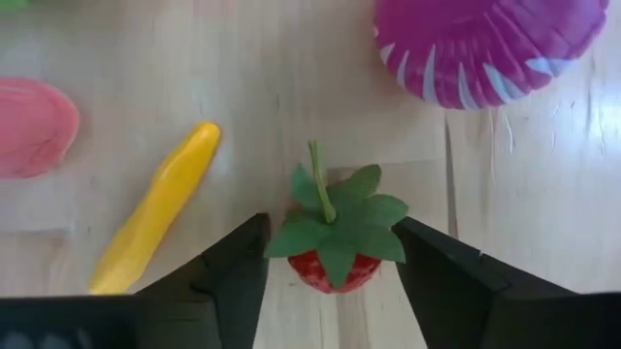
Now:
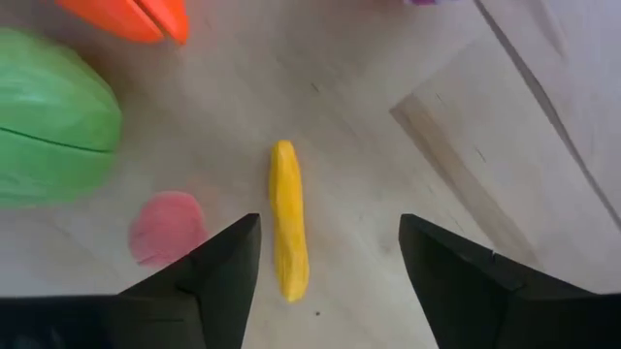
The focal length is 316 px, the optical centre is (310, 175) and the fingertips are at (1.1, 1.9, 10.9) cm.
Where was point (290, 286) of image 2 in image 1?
[104, 279]
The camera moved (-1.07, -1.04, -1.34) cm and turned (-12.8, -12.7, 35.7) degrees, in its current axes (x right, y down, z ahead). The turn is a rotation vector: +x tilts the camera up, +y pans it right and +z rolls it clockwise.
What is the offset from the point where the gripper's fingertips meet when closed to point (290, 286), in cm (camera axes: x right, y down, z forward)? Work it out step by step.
In image 1: (104, 279)
Lens distortion: small
With the camera's turn undone = (104, 279) rotated by (12.8, 12.7, -35.7) degrees = (261, 268)
Shift in x = 261 − 290 = -29 px
Pixels from centre = 261 − 310 = -49 px
Depth = (focal length × move right − pixels from centre × move ahead) ÷ shift = (316 × (-1.07) − (-49) × (-1.34)) ÷ (-29) = (-338.12 − 65.66) ÷ (-29) = -403.78 ÷ (-29) = 13.9 cm
Right of the camera = (x − centre x) × depth ÷ focal length = (290 − 310) × 13.9 ÷ 316 = -0.9 cm
Down from the camera = (y − centre y) × depth ÷ focal length = (286 − 175) × 13.9 ÷ 316 = 4.9 cm
Offset = (right, down, depth) − fingertips = (-0.9, 4.9, 13.9) − (1.1, 1.9, 10.9) = (-2.0, 3.0, 3.0) cm
Between the fingers? no
